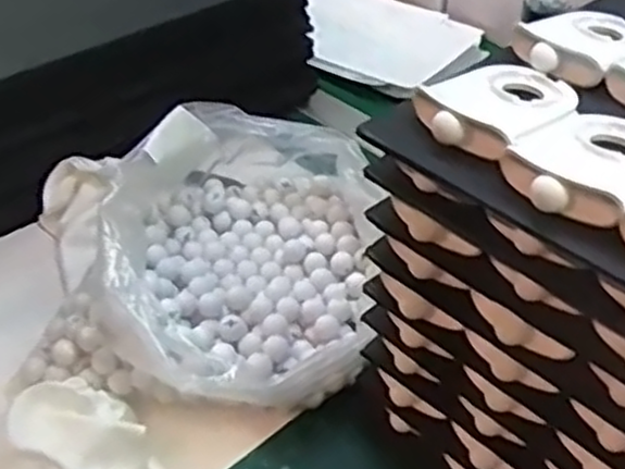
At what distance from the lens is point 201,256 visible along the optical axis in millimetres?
600

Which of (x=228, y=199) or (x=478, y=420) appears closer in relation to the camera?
(x=478, y=420)

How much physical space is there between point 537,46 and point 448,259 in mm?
121

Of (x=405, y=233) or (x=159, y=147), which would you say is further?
(x=159, y=147)

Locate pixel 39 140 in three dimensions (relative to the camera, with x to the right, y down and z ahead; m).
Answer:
(-0.205, -0.071, 0.639)

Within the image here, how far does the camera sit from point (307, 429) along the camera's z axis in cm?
51.5

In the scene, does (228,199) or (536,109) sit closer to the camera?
(536,109)

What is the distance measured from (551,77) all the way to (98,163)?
372mm

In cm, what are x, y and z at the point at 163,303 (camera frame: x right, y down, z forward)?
(-9.3, 4.3, 52.6)

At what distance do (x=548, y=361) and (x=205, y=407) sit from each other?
0.749ft

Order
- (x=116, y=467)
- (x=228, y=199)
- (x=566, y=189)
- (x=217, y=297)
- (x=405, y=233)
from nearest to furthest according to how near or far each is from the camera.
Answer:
1. (x=566, y=189)
2. (x=405, y=233)
3. (x=116, y=467)
4. (x=217, y=297)
5. (x=228, y=199)

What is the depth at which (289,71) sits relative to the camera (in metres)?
0.790

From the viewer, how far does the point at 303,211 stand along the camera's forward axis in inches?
24.96

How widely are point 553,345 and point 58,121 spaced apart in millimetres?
427

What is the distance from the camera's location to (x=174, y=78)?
69.4 centimetres

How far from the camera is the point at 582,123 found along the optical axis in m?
0.375

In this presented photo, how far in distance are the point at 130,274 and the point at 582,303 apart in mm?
281

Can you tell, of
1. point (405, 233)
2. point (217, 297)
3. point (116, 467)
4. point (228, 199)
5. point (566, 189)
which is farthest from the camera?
point (228, 199)

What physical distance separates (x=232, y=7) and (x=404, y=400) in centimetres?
38.8

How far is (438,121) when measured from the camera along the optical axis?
1.196 feet

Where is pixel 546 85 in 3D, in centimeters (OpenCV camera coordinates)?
(11.8, -7.5, 40.6)

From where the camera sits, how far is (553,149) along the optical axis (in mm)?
349

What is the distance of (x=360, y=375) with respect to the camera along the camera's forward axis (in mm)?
514
